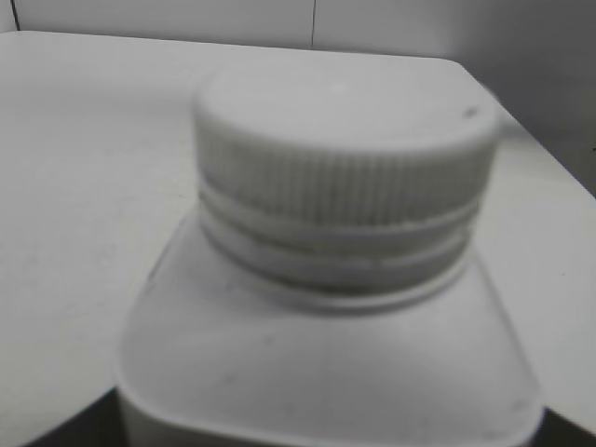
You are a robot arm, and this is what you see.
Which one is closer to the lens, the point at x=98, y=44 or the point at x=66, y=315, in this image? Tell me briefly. That would be the point at x=66, y=315.
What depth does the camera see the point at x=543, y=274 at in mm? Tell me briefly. Roughly 233 mm from the viewpoint.
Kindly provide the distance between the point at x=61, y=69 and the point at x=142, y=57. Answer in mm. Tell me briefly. Roughly 93 mm in a straight line.
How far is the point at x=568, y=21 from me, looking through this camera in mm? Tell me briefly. It's roughly 584 mm from the lens.
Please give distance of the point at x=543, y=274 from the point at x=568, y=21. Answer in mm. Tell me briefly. About 493 mm.
